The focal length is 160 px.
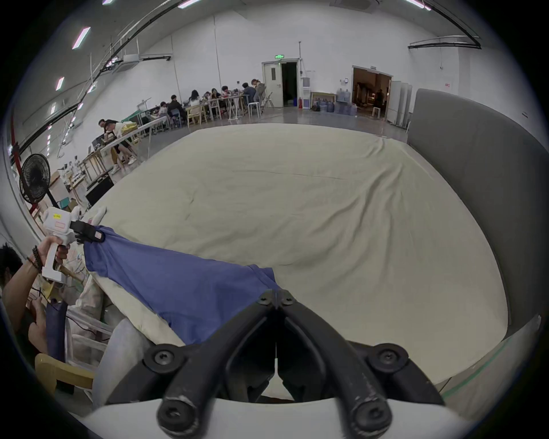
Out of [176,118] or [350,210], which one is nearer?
[350,210]

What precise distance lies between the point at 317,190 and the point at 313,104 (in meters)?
6.36

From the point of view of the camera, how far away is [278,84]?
5.11m

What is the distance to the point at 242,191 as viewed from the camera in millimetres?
501

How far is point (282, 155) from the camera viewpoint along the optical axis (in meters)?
0.69

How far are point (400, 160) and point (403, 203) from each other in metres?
0.45

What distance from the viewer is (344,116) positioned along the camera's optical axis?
15.048ft

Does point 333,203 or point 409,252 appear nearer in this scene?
point 409,252

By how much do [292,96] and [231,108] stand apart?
9.742 ft

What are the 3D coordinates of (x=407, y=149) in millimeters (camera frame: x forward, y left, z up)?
(831, -947, 501)

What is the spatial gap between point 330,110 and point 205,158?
6.09 m

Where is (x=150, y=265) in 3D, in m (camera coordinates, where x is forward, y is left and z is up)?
(0.289, 0.279, -0.104)

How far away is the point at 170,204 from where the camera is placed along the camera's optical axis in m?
0.48

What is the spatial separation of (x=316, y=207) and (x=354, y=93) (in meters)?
7.49

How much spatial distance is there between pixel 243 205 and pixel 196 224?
0.462ft

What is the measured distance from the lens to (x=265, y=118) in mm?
4084

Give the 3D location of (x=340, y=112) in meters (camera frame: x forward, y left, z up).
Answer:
(4.787, -2.411, 3.928)

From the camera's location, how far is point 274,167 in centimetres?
60.6

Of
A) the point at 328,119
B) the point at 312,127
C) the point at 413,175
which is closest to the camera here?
the point at 413,175

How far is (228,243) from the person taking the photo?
0.36 metres

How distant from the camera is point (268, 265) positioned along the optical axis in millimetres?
313

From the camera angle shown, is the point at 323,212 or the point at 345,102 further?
the point at 345,102

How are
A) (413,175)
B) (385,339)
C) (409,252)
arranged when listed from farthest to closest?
(413,175)
(409,252)
(385,339)
